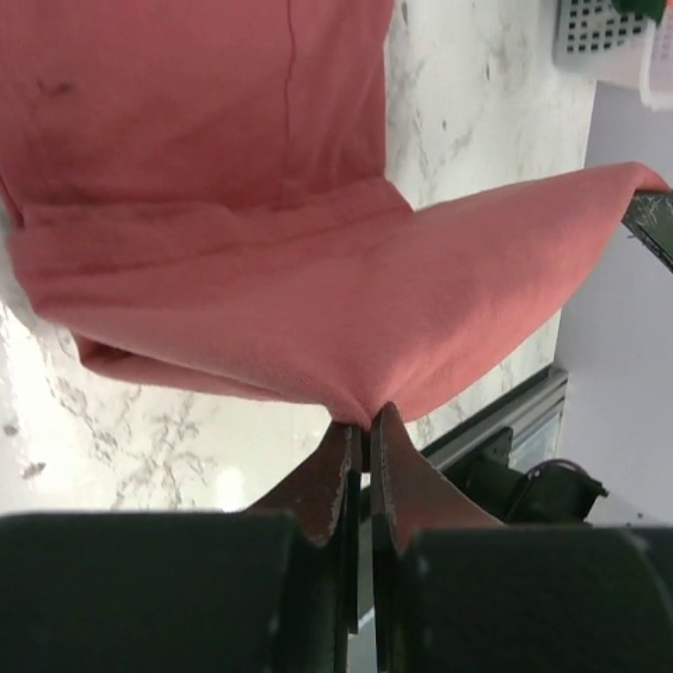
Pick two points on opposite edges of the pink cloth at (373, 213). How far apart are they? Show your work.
True size ≈ 26.5 cm
Edges: (11, 213), (621, 213)
Size in the image = 621 - 11 = 610 px
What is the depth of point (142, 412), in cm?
30.4
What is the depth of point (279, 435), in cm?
39.5
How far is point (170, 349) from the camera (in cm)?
18.8
